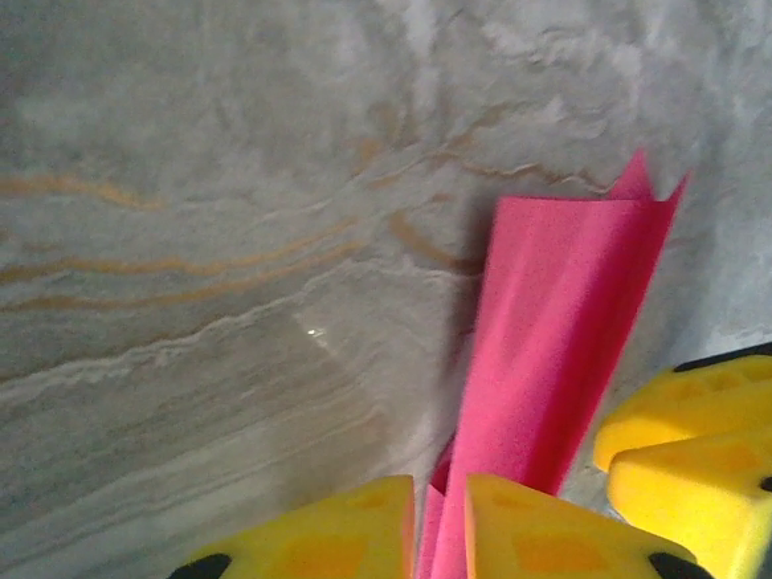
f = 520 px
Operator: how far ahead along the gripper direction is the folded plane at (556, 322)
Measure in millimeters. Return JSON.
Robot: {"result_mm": 38}
